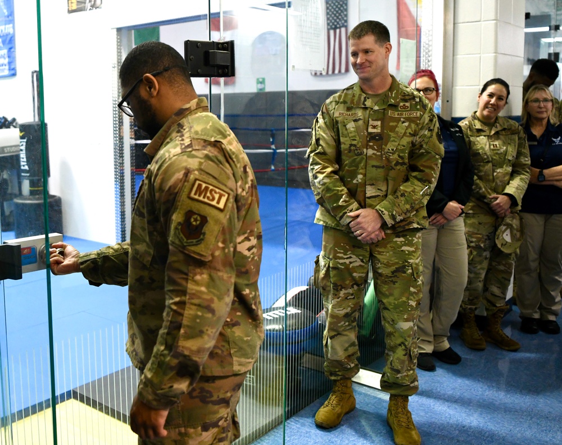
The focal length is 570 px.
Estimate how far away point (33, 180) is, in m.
1.370
